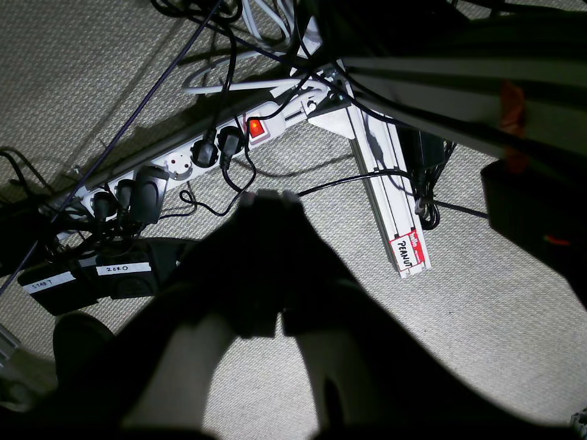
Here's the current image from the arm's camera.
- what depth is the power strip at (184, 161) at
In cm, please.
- 45.4 cm.
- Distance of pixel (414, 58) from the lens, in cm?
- 25.2 cm.
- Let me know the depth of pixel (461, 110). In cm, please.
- 21.9 cm.
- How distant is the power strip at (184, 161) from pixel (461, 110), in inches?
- 13.7 in.
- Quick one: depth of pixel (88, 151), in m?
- 0.509 m.
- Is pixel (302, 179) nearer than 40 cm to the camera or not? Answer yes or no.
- No.
